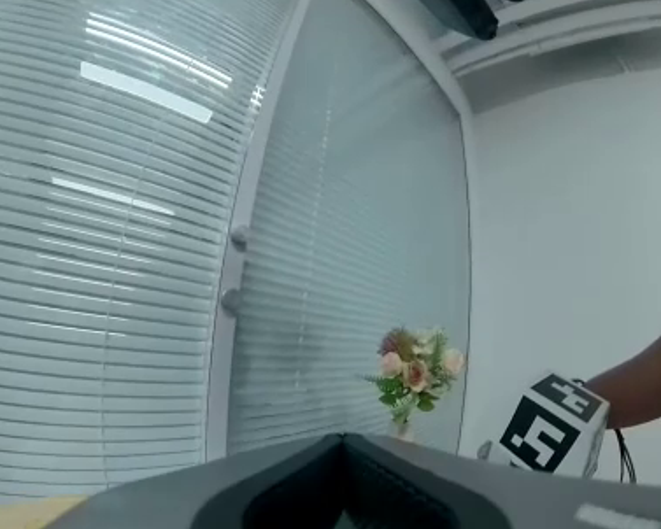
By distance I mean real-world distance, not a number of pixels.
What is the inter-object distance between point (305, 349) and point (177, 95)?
1.765 ft

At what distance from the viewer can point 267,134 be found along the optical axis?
19.95 inches

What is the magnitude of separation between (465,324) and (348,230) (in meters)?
0.82

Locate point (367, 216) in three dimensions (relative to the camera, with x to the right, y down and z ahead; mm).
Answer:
(97, -130, 707)

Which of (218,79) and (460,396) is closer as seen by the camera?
(218,79)

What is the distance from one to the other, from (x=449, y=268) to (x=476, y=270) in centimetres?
30.8

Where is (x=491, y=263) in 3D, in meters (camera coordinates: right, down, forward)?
(0.847, -0.026, 1.262)

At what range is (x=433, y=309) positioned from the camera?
90.3 cm

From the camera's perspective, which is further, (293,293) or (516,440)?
(293,293)

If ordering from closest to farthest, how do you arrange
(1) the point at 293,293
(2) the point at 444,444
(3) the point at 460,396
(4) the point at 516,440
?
(4) the point at 516,440, (1) the point at 293,293, (2) the point at 444,444, (3) the point at 460,396

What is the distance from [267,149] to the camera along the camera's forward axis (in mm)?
522

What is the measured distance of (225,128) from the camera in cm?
46.7

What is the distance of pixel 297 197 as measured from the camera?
55.9cm

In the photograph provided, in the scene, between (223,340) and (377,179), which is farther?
(377,179)

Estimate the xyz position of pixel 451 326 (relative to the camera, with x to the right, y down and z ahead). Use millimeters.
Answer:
(496, 246, 994)

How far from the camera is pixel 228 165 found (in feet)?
1.53

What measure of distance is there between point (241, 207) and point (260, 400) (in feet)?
1.13

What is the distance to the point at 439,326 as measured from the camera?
3.014 ft

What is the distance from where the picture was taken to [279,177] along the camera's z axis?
53.5cm

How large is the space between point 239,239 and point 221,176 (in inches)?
4.92

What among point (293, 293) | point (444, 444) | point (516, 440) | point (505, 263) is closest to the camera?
point (516, 440)

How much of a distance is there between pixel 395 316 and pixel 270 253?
41.8 centimetres

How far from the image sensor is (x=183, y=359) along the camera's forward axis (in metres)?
0.36
